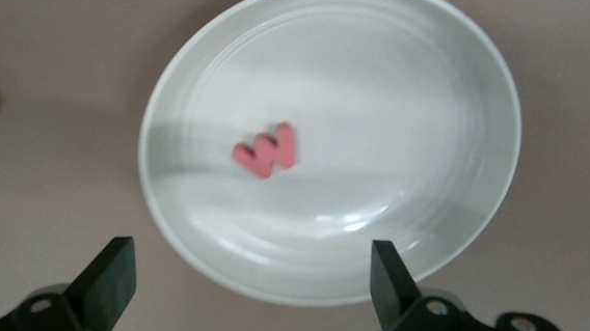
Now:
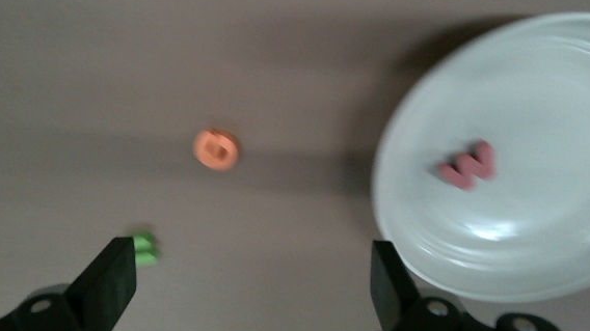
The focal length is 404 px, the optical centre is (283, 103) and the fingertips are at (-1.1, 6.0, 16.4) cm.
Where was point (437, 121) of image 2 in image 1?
[229, 92]
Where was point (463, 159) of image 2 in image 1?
[260, 140]
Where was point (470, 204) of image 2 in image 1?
[270, 194]
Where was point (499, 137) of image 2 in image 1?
[303, 119]
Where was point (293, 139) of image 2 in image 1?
[62, 94]
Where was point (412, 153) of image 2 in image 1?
[200, 126]
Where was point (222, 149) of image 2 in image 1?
out of view
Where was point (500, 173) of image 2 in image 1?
[304, 161]
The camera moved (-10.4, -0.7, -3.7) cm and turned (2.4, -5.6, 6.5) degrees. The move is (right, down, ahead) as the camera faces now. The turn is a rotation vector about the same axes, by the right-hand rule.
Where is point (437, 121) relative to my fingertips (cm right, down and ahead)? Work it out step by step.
Match in image 1: (229, 92)
Lens distortion: small
With the camera's turn undone = (229, 92) rotated by (-2.4, 5.6, -6.5) degrees = (269, 113)
Shift in x = 269 - 437 = -168 px
Pixels from centre = 269 - 283 = -14 px
Depth = (focal length * move right - pixels from centre * move ahead) / shift = (404 * (-10.4) - (-14) * (-3.7)) / (-168) = (-4201.6 - 51.8) / (-168) = -4253.4 / (-168) = 25.3 cm
Right of the camera ≈ 9.8 cm
Down from the camera ≈ 1.2 cm
From the fingertips = (right, down, depth) - fingertips = (9.8, 1.2, 25.3) - (-1.1, 6.0, 16.4) = (10.9, -4.8, 8.9) cm
If I closed now, would that point be between the fingertips? no
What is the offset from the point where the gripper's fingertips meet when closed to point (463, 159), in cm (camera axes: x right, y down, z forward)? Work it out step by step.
Match in image 1: (260, 140)
Lens distortion: small
With the camera's turn undone = (260, 140) rotated by (-2.4, 5.6, -6.5) degrees = (305, 157)
Shift in x = 305 - 463 = -158 px
Pixels from centre = 305 - 283 = 22 px
Depth = (focal length * move right - pixels from centre * move ahead) / shift = (404 * (-10.4) - 22 * (-3.7)) / (-158) = (-4201.6 - (-81.4)) / (-158) = -4120.2 / (-158) = 26.1 cm
Right of the camera ≈ 11.8 cm
Down from the camera ≈ 3.7 cm
From the fingertips = (right, down, depth) - fingertips = (11.8, 3.7, 26.1) - (-1.1, 6.0, 16.4) = (12.9, -2.3, 9.7) cm
If I closed now, would that point be between the fingertips? no
